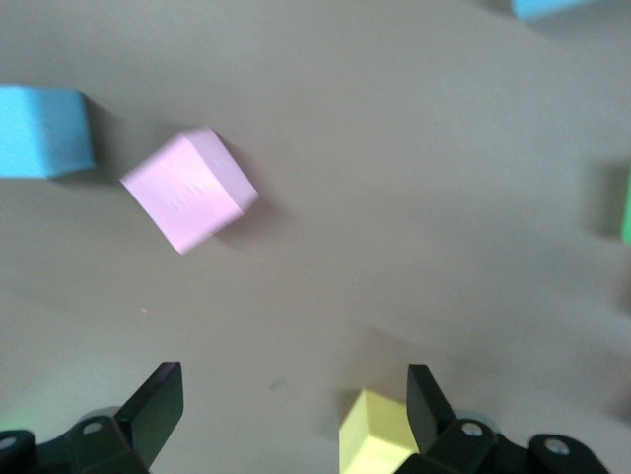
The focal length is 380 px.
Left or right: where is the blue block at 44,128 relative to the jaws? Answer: Easy: left.
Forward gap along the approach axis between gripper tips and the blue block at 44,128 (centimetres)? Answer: 11.6 centimetres from the fingertips.
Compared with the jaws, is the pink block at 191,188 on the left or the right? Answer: Looks like left.
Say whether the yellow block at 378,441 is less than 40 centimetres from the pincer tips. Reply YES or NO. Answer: YES
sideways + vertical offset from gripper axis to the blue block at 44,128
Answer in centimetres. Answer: Go 18.4 centimetres left and 13.2 centimetres up.
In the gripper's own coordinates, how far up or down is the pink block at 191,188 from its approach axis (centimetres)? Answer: It's 9.0 centimetres up in the gripper's frame.
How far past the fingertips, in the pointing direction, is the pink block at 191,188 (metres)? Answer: The pink block at 191,188 is 0.114 metres ahead.
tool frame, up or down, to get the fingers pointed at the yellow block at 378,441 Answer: It's down in the gripper's frame.
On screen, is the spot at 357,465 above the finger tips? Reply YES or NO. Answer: NO.
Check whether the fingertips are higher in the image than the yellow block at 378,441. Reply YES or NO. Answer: YES.
